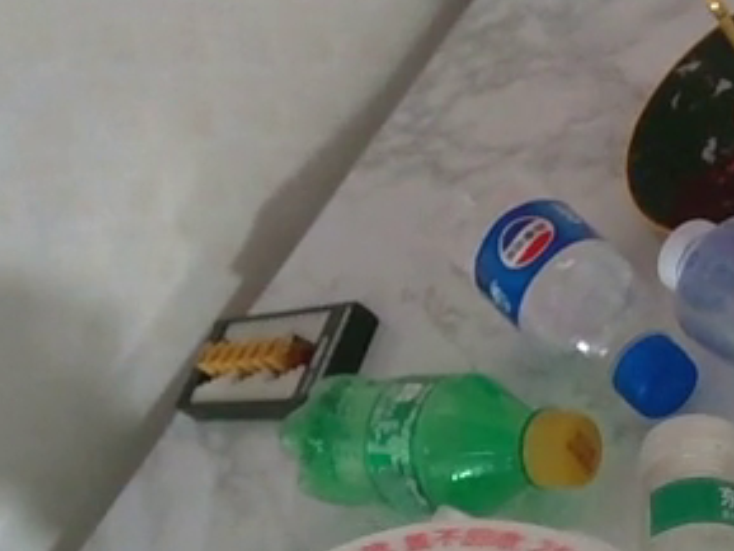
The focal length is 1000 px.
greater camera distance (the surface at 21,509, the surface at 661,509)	the surface at 21,509
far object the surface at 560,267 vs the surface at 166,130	the surface at 166,130
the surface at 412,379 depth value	0.432 m
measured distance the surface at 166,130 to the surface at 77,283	0.120 m
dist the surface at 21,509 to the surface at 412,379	0.399 m
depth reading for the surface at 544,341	0.415 m
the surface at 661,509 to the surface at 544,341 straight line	0.110 m
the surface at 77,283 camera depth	0.708 m
